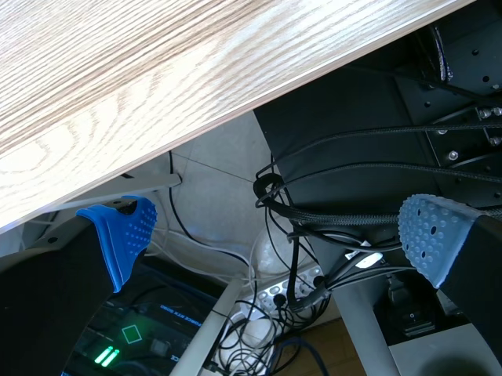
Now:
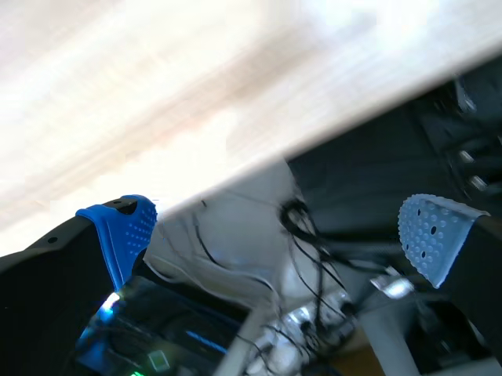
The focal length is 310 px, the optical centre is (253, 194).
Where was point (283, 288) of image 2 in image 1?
[259, 264]
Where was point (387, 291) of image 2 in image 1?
[360, 264]
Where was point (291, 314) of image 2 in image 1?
[266, 289]
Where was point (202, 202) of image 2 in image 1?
[179, 176]
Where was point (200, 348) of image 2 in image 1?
[174, 322]
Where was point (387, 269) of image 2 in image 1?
[361, 244]
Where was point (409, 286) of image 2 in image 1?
[380, 259]
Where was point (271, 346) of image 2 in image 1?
[246, 320]
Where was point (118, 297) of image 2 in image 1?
hidden
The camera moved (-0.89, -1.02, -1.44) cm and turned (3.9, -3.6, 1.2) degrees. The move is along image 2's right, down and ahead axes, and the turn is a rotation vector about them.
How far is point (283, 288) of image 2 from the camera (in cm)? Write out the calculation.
In image 1: (259, 264)
Lens distortion: small
Corrected for the turn = (259, 264) rotated by (-3.9, 3.6, -1.2) degrees = (281, 286)
Parallax in x = 281 - 283 = -2 px, too small to triangulate
Depth by eye ≈ 81.7 cm
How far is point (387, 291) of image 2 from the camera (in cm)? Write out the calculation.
In image 1: (360, 264)
Lens distortion: small
Corrected for the turn = (360, 264) rotated by (-3.9, 3.6, -1.2) degrees = (386, 286)
Parallax in y = 286 - 291 = -5 px, too small to triangulate
Depth by eye ≈ 34.6 cm
